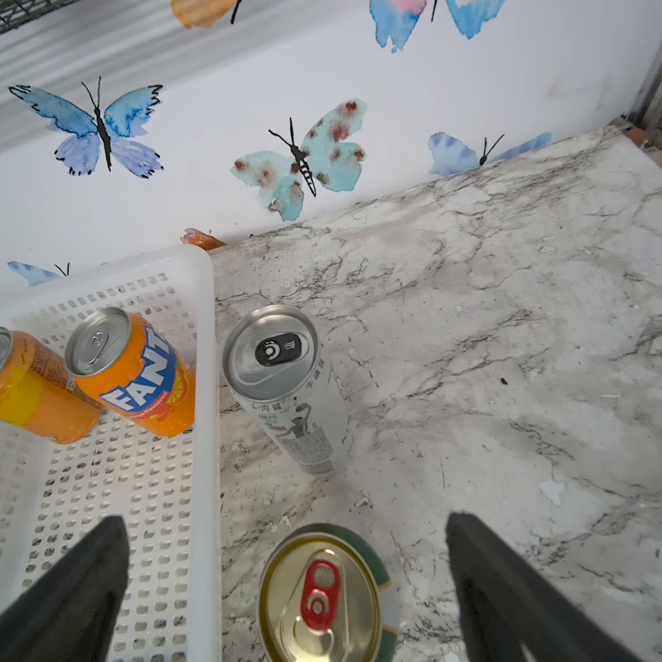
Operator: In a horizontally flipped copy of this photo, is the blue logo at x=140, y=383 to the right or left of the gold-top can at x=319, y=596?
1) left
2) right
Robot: 2) right
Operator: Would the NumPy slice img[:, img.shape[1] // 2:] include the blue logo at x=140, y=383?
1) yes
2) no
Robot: 2) no
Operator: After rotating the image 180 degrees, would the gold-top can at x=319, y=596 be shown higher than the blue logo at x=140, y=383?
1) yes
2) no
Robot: 1) yes
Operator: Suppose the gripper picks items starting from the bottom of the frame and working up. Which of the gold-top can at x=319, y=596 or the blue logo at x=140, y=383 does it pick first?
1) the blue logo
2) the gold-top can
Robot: 2) the gold-top can
